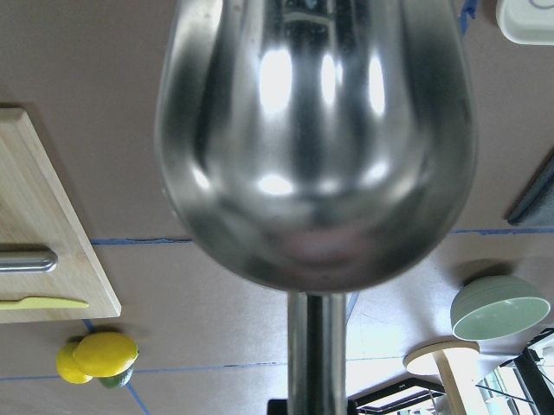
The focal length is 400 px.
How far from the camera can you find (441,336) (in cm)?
74.0

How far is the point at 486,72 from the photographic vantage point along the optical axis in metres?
0.33

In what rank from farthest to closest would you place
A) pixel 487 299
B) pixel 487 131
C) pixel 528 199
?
pixel 487 299, pixel 528 199, pixel 487 131

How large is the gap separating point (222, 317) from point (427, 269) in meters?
0.31

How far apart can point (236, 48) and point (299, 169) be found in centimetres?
3.1

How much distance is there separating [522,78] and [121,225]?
40.9 cm

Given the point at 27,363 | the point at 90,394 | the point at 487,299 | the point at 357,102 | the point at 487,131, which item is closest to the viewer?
the point at 357,102

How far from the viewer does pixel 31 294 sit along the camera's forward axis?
49.1cm

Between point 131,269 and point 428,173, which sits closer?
point 428,173

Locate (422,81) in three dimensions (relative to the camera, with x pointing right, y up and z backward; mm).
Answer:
(36, 31, -99)

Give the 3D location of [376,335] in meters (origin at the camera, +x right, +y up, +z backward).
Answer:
(0.175, -0.229, -0.710)

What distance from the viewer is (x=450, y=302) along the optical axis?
63.7 centimetres

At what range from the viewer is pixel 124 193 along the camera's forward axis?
0.40 m

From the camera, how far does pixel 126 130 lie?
1.126ft

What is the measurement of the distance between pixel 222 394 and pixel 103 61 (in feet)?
2.58

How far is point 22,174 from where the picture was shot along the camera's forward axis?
0.35 m

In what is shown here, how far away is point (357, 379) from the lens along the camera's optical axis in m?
0.88

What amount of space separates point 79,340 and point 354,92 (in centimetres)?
67.4

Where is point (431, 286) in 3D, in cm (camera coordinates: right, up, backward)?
(22.7, -11.9, -59.3)

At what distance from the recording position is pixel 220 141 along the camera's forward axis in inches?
3.58

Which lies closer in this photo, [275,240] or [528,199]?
[275,240]

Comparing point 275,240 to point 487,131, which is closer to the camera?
point 275,240
